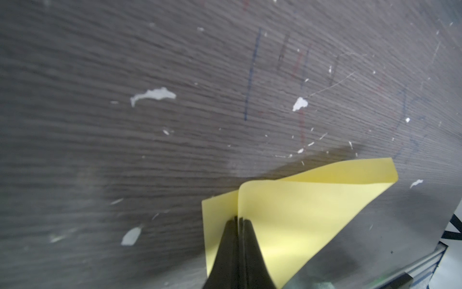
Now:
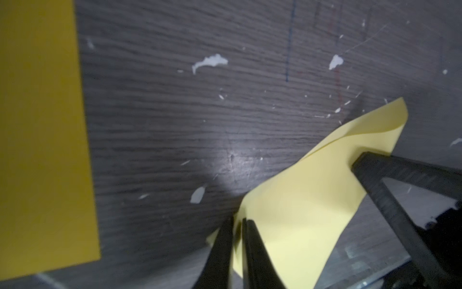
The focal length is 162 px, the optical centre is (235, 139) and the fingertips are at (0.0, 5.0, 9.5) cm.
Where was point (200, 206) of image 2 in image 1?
[133, 249]
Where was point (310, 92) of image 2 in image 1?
[271, 132]
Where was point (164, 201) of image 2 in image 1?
[87, 244]
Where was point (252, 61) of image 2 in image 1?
[205, 97]
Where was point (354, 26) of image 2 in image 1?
[321, 71]
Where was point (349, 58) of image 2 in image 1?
[314, 101]
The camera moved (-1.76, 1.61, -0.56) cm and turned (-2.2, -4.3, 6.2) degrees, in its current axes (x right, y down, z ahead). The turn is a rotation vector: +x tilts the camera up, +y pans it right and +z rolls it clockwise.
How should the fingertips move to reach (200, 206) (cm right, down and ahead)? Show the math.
Match in image 1: (133, 249)
Lens distortion: small
Corrected for the turn = (133, 249) rotated by (2.2, 4.3, -6.2) degrees = (163, 245)
Parallax in y = 245 − 206 = 39 px
Pixels from centre = 245 − 139 = 106 px
Depth = (focal length × move down − pixels from centre × move ahead) / parallax = (162 × 1.61 − 106 × (-0.56)) / 39 = (260.82 − (-59.36)) / 39 = 320.18 / 39 = 8.2 cm
Right of the camera ≈ -1.7 cm
Down from the camera ≈ 3.2 cm
Offset = (right, down, depth) − fingertips = (-1.7, 3.2, 8.2) − (0.0, 5.0, 9.5) = (-1.7, -1.8, -1.3) cm
Between the fingers? no
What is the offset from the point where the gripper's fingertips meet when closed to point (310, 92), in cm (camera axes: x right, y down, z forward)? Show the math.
Match in image 1: (271, 132)
Lens distortion: small, but non-square pixels can throw off triangulation
Depth by eye ≈ 9.4 cm
Right of the camera = (x − centre x) × depth / focal length = (310 − 235) × 9.4 / 162 = 4.4 cm
Down from the camera = (y − centre y) × depth / focal length = (92 − 139) × 9.4 / 162 = -2.7 cm
Offset = (right, down, depth) − fingertips = (4.4, -2.7, 9.4) − (0.0, 5.0, 9.5) = (4.4, -7.7, -0.1) cm
Between the fingers? no
